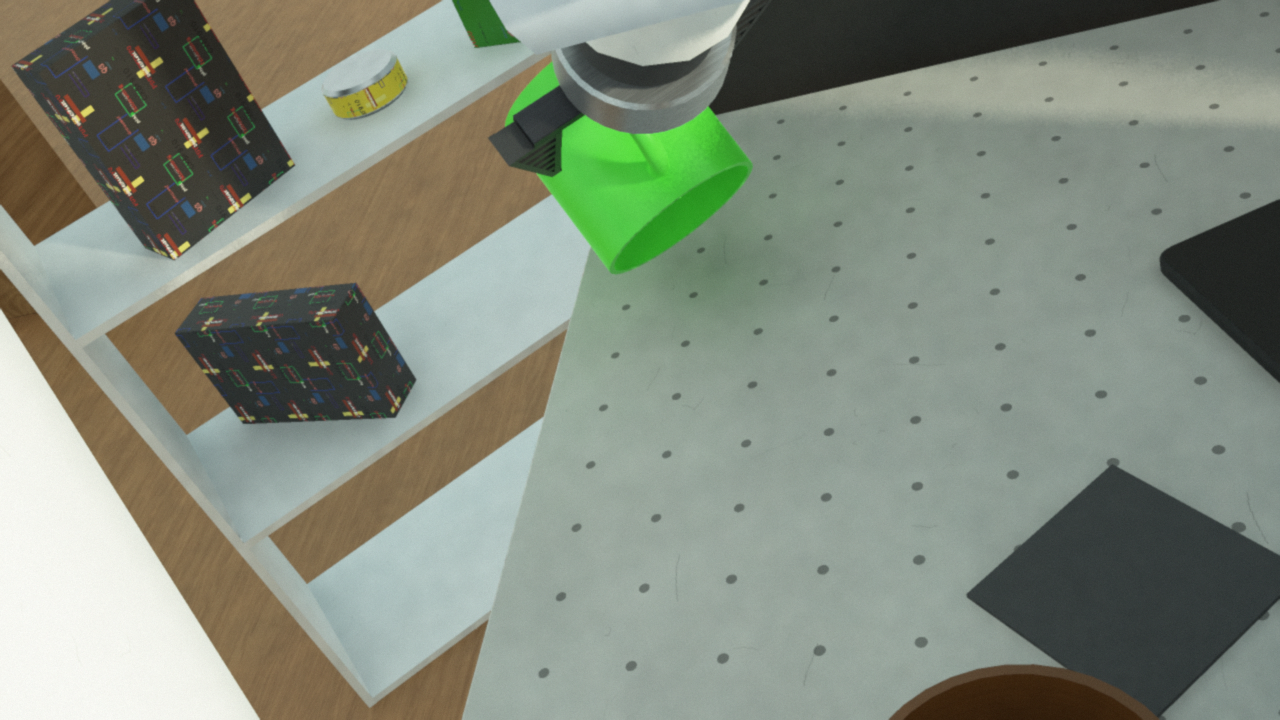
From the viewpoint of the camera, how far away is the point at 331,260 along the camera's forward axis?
7.756 feet

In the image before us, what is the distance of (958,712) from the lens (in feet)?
1.110

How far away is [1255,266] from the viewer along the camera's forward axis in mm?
535

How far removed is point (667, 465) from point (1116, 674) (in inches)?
8.64

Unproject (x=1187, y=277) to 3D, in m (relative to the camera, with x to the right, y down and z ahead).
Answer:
(0.234, -0.035, 0.543)

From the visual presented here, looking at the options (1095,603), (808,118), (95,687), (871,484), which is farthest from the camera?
(808,118)

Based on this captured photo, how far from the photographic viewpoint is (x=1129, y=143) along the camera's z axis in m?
0.637

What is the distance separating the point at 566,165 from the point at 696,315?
0.342 ft

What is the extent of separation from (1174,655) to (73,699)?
1.189ft

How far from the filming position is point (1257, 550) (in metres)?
0.444

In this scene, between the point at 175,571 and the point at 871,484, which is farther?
the point at 175,571

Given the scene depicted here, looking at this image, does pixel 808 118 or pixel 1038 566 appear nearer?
pixel 1038 566

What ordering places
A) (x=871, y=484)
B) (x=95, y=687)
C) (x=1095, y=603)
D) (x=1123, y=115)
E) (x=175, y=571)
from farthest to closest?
(x=175, y=571), (x=1123, y=115), (x=871, y=484), (x=1095, y=603), (x=95, y=687)

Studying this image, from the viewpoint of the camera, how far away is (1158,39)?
69.4 cm

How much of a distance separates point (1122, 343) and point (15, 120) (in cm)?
254.2

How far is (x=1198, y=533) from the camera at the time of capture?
45.7 cm

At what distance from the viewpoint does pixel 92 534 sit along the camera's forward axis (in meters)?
0.184

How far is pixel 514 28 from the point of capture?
39.5cm

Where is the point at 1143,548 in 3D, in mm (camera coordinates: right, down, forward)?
(182, 68, 460)

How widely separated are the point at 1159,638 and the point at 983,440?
0.386 feet

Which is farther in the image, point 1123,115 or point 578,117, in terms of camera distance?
point 1123,115

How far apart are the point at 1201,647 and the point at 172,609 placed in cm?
34.7

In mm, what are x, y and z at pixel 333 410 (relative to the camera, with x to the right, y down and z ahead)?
(-346, 57, 1433)
